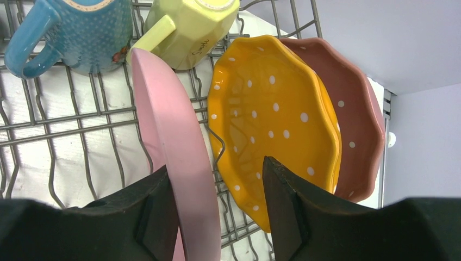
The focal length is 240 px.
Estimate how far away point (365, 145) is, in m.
0.19
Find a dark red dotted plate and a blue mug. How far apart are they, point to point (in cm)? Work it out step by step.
Dark red dotted plate: at (353, 119), depth ≈ 19.9 cm
Blue mug: at (81, 32), depth ≈ 18.6 cm
Gap across the image ≈ 23.3 cm
Depth gap = 19.9 - 18.6 = 1.3 cm
Total distance = sqrt(gap across the image^2 + depth gap^2) = sqrt(23.3^2 + 1.3^2) = 23.3 cm
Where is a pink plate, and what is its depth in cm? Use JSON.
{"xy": [179, 147], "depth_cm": 10.9}
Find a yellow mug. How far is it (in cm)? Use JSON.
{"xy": [195, 27], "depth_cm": 21.3}
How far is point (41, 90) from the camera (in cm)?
24.1
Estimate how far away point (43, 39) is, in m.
0.24
